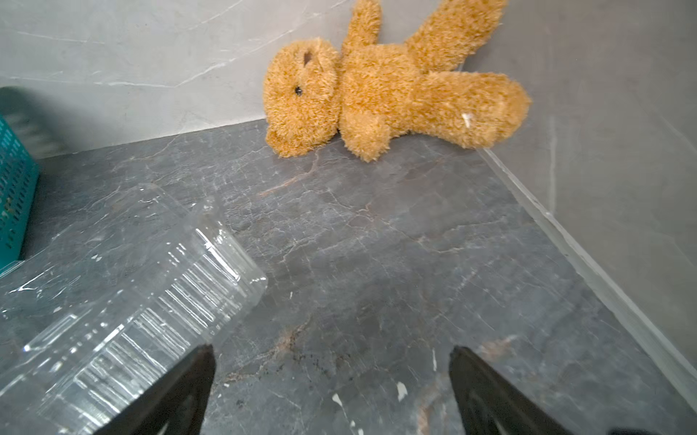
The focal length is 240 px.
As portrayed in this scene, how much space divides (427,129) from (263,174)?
217 mm

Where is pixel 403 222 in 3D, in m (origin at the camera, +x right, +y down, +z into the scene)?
(0.074, 0.004, 0.269)

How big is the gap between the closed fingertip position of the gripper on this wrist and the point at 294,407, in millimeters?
119

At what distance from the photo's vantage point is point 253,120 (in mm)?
407

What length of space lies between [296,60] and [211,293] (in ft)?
0.853

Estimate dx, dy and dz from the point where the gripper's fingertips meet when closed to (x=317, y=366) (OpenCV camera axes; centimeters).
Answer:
(-1.5, 5.9, 9.8)

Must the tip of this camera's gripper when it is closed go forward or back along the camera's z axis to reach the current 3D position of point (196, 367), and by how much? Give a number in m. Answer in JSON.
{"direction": "back", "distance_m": 0.019}

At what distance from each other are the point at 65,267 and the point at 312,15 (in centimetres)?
40.2

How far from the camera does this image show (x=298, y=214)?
0.932ft

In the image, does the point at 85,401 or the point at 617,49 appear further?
the point at 617,49

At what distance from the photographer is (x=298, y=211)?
28.7 centimetres

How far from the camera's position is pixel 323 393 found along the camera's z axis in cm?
18.2

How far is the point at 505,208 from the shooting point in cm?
27.2

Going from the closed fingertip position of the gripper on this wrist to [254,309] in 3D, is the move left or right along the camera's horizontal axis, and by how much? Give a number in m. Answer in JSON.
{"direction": "left", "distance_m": 0.074}

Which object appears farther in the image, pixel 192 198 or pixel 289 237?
pixel 192 198

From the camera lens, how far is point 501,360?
7.43 inches

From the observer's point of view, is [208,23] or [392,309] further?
[208,23]

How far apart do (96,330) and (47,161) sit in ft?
1.085

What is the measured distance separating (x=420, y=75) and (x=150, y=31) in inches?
13.57

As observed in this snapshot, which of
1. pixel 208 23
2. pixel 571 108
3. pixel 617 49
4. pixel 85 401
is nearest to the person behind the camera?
pixel 85 401

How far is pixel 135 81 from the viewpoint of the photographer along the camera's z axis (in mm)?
347

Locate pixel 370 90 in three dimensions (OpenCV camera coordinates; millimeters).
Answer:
(42, -145, 297)

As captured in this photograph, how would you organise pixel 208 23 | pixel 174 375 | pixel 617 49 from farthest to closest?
pixel 208 23 > pixel 617 49 > pixel 174 375

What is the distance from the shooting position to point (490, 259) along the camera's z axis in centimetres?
23.8

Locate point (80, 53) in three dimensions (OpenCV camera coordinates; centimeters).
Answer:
(-33.1, -20.1, 31.7)

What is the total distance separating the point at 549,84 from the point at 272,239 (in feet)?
1.188

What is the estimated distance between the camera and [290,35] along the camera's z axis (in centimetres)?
33.6
